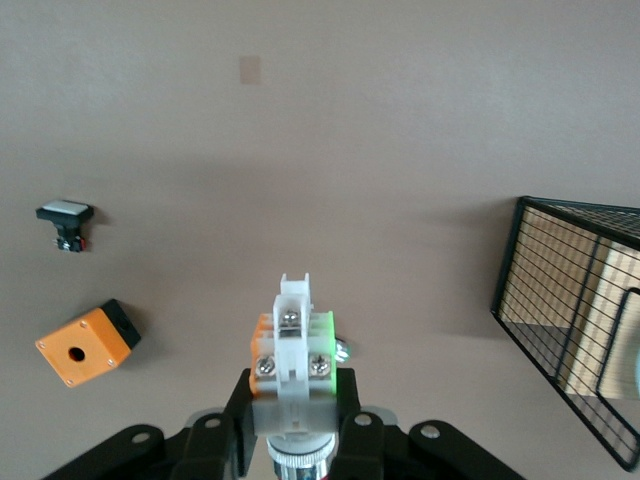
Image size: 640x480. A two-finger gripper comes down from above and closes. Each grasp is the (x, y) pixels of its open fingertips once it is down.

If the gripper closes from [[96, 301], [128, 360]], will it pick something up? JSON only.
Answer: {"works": true}

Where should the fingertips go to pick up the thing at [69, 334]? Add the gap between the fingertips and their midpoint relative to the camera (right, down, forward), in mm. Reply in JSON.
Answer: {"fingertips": [[79, 308], [127, 359]], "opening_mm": 89, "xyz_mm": [-280, 116, 492]}

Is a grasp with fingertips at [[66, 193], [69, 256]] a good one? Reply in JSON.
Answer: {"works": true}

